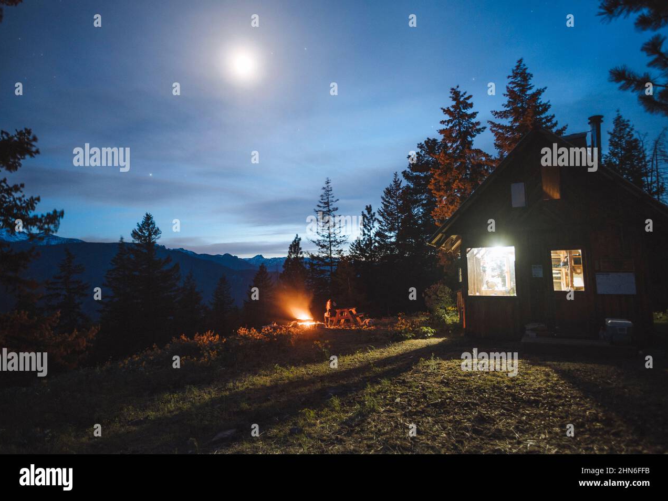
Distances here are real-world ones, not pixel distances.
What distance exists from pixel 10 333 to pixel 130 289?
1083 inches

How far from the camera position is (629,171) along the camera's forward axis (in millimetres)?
32201

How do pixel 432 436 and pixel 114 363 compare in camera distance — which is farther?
pixel 114 363

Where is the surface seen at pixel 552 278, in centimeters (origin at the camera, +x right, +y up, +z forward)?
(748, -94, 1116)

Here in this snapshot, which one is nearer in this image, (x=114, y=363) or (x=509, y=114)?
(x=114, y=363)

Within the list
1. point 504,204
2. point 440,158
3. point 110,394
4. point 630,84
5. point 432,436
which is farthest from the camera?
point 440,158

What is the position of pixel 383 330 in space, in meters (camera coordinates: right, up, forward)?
(2.52, -4.08, 16.72)

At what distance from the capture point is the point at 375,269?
128 feet

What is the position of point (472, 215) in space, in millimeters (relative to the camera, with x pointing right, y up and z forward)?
(5214, 1333, 12226)

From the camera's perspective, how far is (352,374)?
915 centimetres

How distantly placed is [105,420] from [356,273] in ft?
112

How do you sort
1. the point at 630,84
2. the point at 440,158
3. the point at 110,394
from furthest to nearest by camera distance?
the point at 440,158 > the point at 110,394 > the point at 630,84

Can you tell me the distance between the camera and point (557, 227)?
435 inches

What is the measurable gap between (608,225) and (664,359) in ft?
13.6

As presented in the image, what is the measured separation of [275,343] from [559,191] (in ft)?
39.1

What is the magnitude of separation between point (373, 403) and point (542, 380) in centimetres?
385

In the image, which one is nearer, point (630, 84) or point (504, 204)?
point (630, 84)

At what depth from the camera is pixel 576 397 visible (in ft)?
20.1

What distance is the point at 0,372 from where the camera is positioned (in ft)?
59.2

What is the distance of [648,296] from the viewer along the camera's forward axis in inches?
395

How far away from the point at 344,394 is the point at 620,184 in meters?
10.5

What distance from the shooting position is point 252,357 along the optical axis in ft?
40.6

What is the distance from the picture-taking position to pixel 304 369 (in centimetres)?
1032
